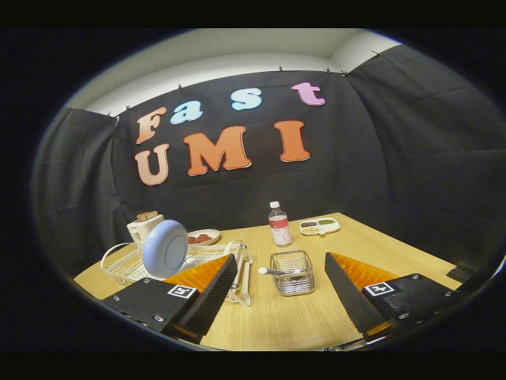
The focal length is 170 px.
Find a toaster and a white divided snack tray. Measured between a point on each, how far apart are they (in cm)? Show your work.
Toaster: at (144, 226), depth ≈ 58.7 cm
White divided snack tray: at (319, 226), depth ≈ 65.5 cm
Difference in the image plane ≈ 74.2 cm
Depth difference = 65.5 - 58.7 = 6.8 cm
Distance = √(difference in the image plane² + depth difference²) = √(74.2² + 6.8²) = 74.5 cm
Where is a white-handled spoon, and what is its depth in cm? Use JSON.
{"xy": [270, 271], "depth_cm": 27.3}
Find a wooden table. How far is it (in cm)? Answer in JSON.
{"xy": [386, 248], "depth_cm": 38.8}
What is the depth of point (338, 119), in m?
0.84
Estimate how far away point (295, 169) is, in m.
0.85
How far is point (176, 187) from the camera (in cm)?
83.3
